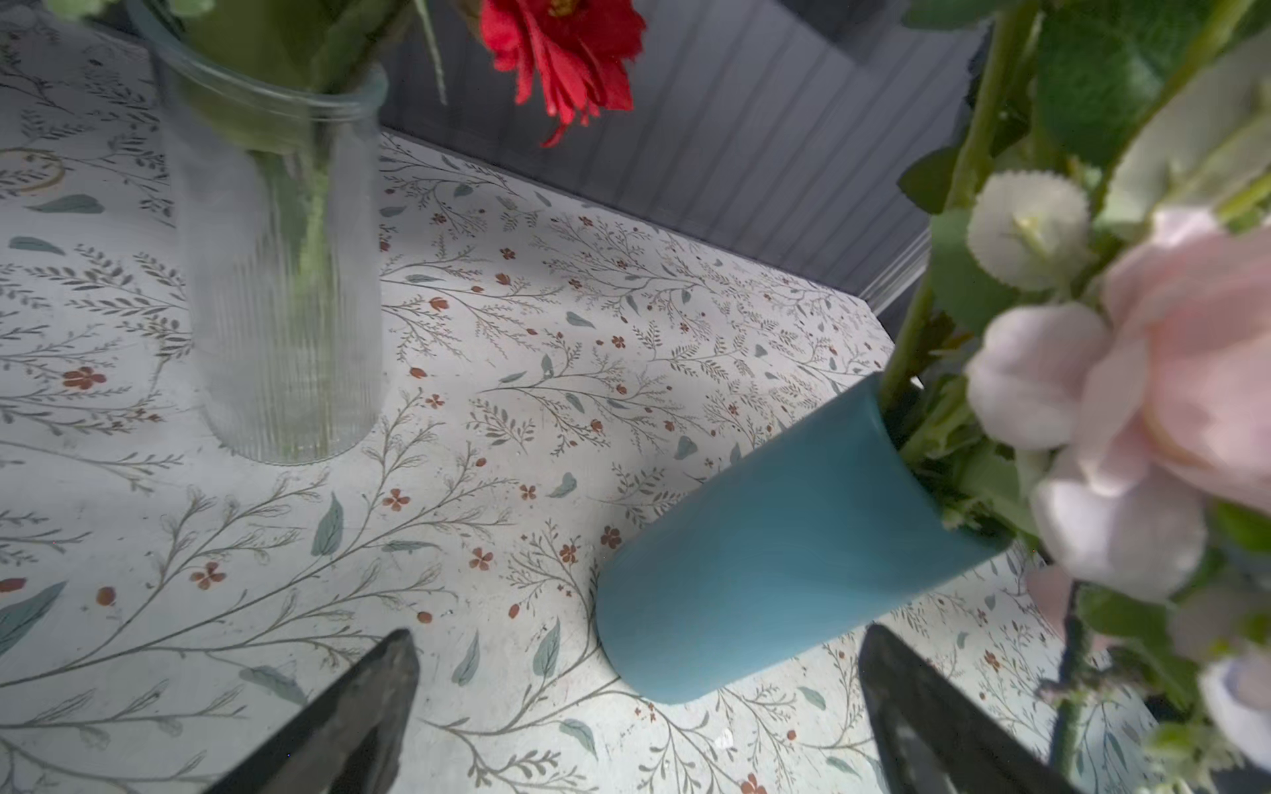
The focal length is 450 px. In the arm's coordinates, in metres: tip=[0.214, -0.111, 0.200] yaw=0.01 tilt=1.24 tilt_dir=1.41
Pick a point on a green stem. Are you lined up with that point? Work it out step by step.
Green stem: at (915, 329)
Where the gripper would land if it went straight down: (465, 758)
Error right in the picture ≈ 0.089 m
Error up in the picture ≈ 0.095 m
Picture right, in the arm's axes = (cos(yaw), sin(yaw)) = (cos(0.01), sin(0.01)) = (1.000, 0.010)
Picture up, in the arm's axes = (-sin(yaw), cos(yaw)) = (-0.010, 1.000)
Move = error right · picture right + error up · picture up = 0.089 · (1.000, 0.010) + 0.095 · (-0.010, 1.000) = (0.088, 0.096) m
Target = tip + move = (0.214, -0.111) + (0.088, 0.096) = (0.302, -0.015) m
Distance to move = √(0.088² + 0.096²) = 0.130 m
Lined up (within 0.02 m)? 0.130 ≥ 0.02, so no
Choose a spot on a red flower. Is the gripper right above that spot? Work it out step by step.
Red flower: at (564, 48)
Where the gripper would land if it went straight down: (465, 758)
Error right in the picture ≈ -0.048 m (as if seen from straight overhead; perspective puts the point's pixel right of the landing spot)
Error up in the picture ≈ 0.131 m
Picture right, in the arm's axes = (cos(yaw), sin(yaw)) = (cos(0.01), sin(0.01)) = (1.000, 0.010)
Picture up, in the arm's axes = (-sin(yaw), cos(yaw)) = (-0.010, 1.000)
Move = error right · picture right + error up · picture up = -0.048 · (1.000, 0.010) + 0.131 · (-0.010, 1.000) = (-0.049, 0.131) m
Target = tip + move = (0.214, -0.111) + (-0.049, 0.131) = (0.165, 0.020) m
Distance to move = √((-0.049)² + 0.131²) = 0.140 m
Lined up (within 0.02 m)? 0.140 ≥ 0.02, so no
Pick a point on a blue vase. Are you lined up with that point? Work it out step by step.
Blue vase: at (770, 543)
Where the gripper would land if it went straight down: (465, 758)
Error right in the picture ≈ 0.079 m
Error up in the picture ≈ 0.053 m
Picture right, in the arm's axes = (cos(yaw), sin(yaw)) = (cos(0.01), sin(0.01)) = (1.000, 0.010)
Picture up, in the arm's axes = (-sin(yaw), cos(yaw)) = (-0.010, 1.000)
Move = error right · picture right + error up · picture up = 0.079 · (1.000, 0.010) + 0.053 · (-0.010, 1.000) = (0.078, 0.054) m
Target = tip + move = (0.214, -0.111) + (0.078, 0.054) = (0.292, -0.057) m
Distance to move = √(0.078² + 0.054²) = 0.095 m
Lined up (within 0.02 m)? 0.095 ≥ 0.02, so no
